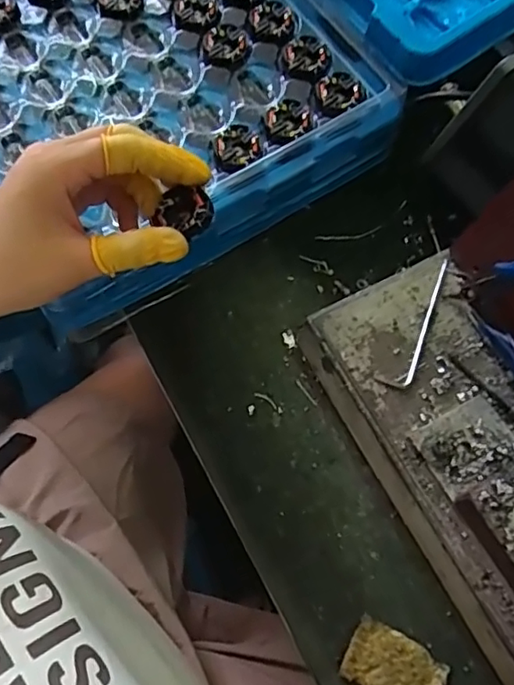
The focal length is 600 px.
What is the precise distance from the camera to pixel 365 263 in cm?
43.0

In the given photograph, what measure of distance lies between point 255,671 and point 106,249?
1.360 ft

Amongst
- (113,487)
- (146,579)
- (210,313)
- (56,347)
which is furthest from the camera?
(56,347)

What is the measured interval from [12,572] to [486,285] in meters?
0.287

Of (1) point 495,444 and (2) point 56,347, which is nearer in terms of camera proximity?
(1) point 495,444

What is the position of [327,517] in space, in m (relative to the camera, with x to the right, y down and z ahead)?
(0.041, 0.106, 0.369)

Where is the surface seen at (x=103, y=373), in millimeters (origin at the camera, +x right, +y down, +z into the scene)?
(-176, 36, 670)

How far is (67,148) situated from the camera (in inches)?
11.09

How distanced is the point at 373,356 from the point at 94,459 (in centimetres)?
34.6

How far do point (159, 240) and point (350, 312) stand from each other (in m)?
0.130

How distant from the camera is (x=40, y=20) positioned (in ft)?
1.353

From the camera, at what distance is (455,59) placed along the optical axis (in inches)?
15.56

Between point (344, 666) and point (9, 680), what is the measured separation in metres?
0.183

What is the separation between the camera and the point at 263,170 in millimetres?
377

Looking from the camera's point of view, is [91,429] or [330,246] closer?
[330,246]

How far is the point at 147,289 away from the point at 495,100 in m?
0.227

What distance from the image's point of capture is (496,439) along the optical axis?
13.09 inches

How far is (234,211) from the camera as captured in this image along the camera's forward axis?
38.0 centimetres

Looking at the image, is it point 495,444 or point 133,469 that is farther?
point 133,469

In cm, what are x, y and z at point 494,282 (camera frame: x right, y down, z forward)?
(12.8, -3.3, 34.2)

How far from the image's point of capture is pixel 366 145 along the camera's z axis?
409 millimetres

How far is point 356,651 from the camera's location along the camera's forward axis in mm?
340

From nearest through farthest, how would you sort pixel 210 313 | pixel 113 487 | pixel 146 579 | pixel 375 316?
pixel 375 316 → pixel 210 313 → pixel 146 579 → pixel 113 487
